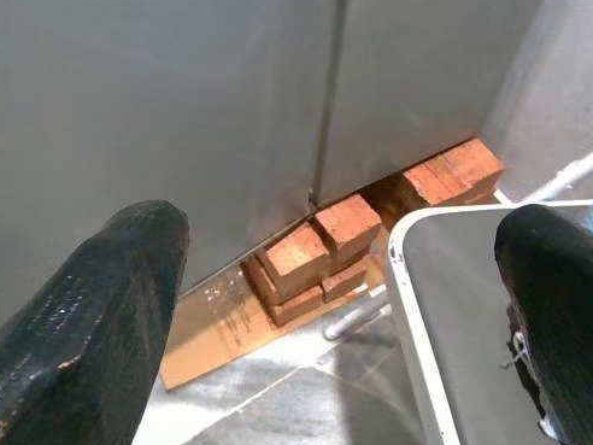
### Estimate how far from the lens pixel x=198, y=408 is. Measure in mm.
825

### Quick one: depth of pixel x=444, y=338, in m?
0.470

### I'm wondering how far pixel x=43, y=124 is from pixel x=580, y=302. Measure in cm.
42.1

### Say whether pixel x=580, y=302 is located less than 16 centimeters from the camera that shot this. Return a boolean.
true

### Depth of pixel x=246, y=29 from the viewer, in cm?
44.9

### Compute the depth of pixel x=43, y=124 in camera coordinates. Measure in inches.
15.7

